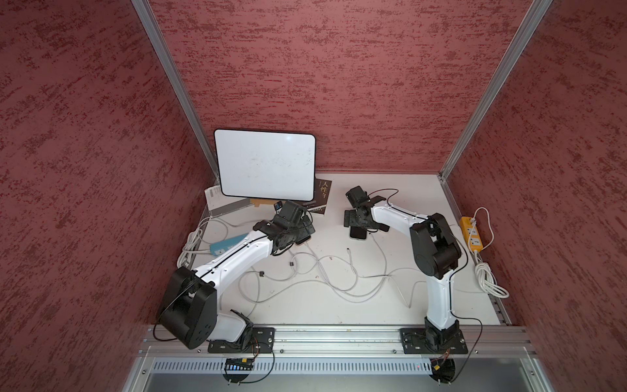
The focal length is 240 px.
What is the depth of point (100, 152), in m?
0.598
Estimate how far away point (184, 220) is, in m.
0.972
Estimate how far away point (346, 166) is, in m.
1.242
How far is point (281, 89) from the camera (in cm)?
92.5
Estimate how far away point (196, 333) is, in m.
0.418
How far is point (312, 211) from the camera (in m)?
1.064
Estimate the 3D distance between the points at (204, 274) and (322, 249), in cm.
55.8
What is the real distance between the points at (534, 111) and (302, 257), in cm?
92.7
